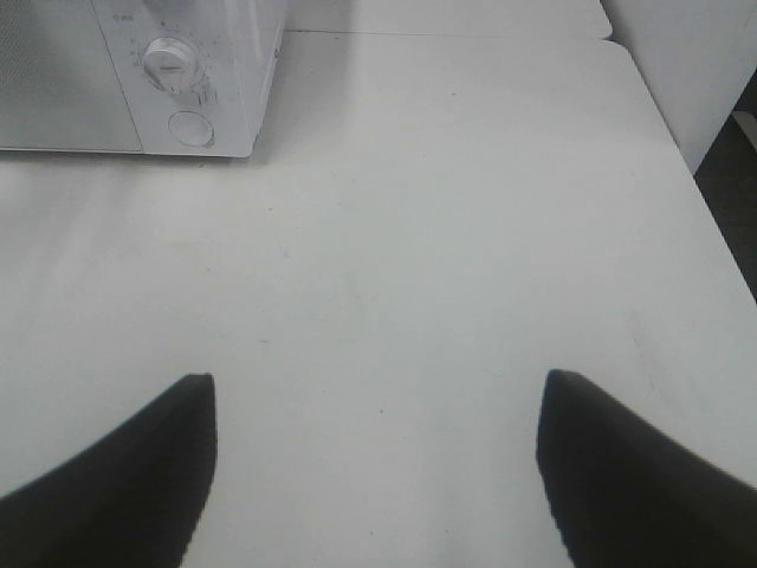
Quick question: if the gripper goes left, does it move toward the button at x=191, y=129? yes
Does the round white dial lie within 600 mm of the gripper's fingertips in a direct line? yes
